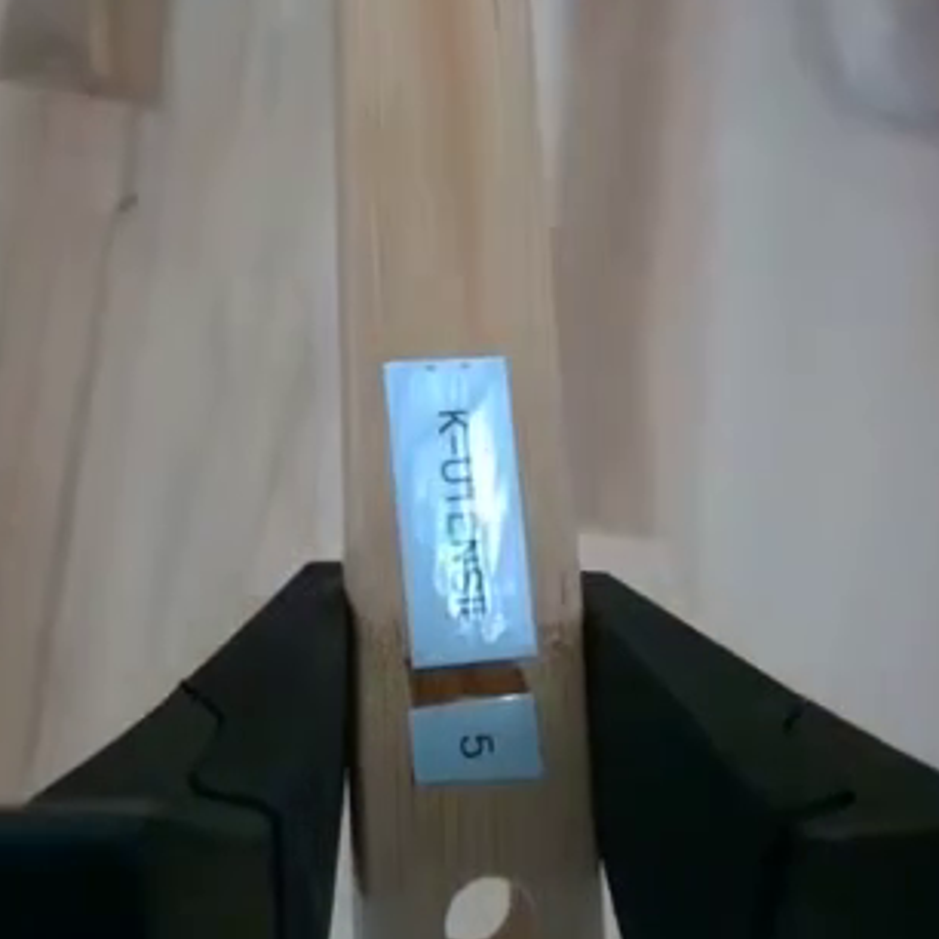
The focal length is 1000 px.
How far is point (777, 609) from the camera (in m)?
0.23
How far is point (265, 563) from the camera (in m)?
0.21
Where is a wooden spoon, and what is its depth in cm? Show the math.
Location: (443, 345)
Edge pixels: (345, 441), (563, 431)
Span in the image = sqrt((563 - 345)**2 + (441 - 431)**2) = 218 px
True span ~ 2.1 cm
Depth = focal length * true span / span in the image = 1000 * 2.1 / 218 = 9.6 cm
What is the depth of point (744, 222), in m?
0.24
